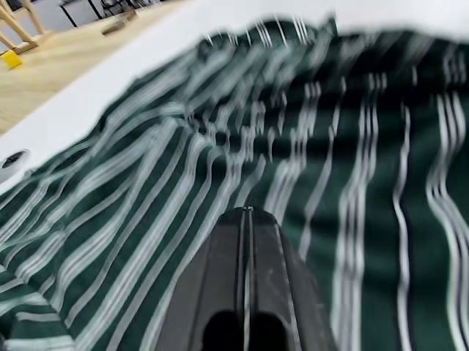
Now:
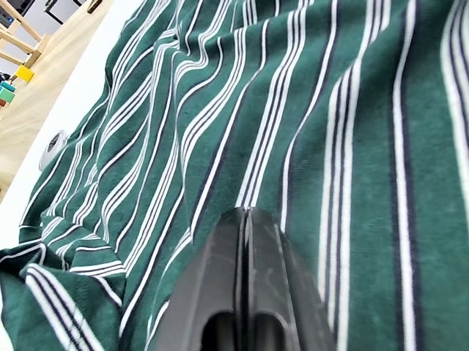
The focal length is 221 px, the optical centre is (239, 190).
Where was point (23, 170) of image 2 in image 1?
out of view
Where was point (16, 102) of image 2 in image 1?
out of view
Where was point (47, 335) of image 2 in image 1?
out of view
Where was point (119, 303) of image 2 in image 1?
out of view
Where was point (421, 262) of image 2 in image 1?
out of view
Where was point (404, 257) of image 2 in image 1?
out of view
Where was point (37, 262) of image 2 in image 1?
out of view
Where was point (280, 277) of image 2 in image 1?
on the gripper
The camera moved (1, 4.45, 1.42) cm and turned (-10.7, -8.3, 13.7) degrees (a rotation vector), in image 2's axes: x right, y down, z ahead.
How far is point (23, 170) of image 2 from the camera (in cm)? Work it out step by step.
In image 1: out of view, so can't triangulate
Depth by eye ~ 34.9 cm
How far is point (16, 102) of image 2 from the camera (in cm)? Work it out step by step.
In image 1: out of view, so can't triangulate
Depth by eye ~ 65.5 cm
